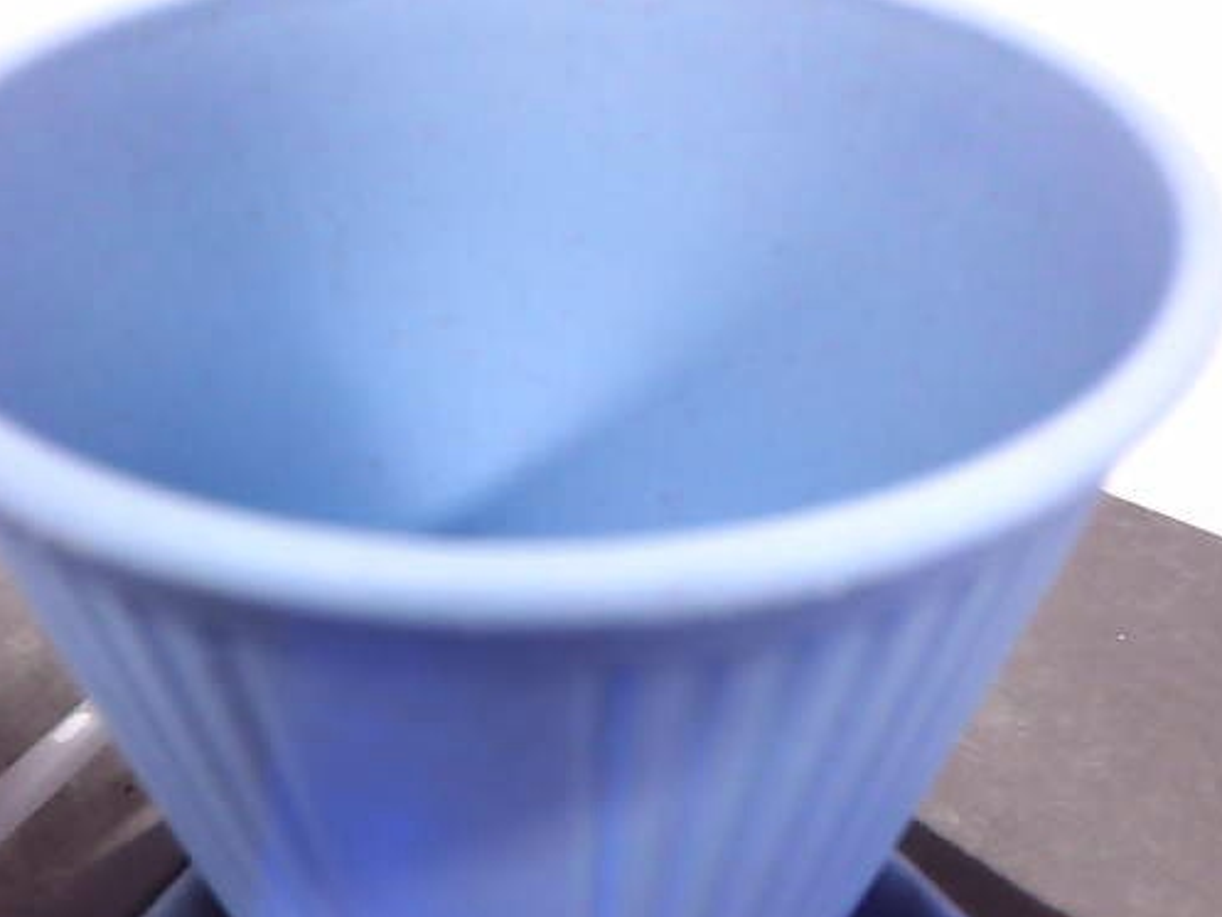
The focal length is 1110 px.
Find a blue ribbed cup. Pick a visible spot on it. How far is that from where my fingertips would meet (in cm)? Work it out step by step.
Where the fingertips would meet: pixel (544, 795), depth ~ 13.4 cm
Blue ribbed cup: pixel (534, 438), depth ~ 11.8 cm
Forward = object depth - fingertip depth = 11.8 - 13.4 = -1.6 cm
Right of the fingertips ~ -0.1 cm
Down from the fingertips ~ -4.1 cm
Total distance = sqrt(forward**2 + right**2 + down**2) = sqrt((-1.6)**2 + (-0.1)**2 + (-4.1)**2) = 4.4 cm
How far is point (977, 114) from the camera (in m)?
0.081
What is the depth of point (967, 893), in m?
0.100
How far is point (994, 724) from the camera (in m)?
0.549
